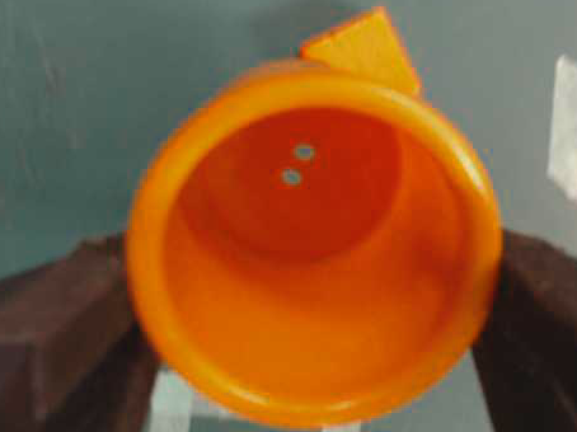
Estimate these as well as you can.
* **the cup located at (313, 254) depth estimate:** 17.0 cm.
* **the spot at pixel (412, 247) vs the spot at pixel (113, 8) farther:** The spot at pixel (113, 8).
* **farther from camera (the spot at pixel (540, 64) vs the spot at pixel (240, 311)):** The spot at pixel (540, 64).
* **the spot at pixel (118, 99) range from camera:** 22.9 cm.
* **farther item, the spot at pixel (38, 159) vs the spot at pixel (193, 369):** The spot at pixel (38, 159).
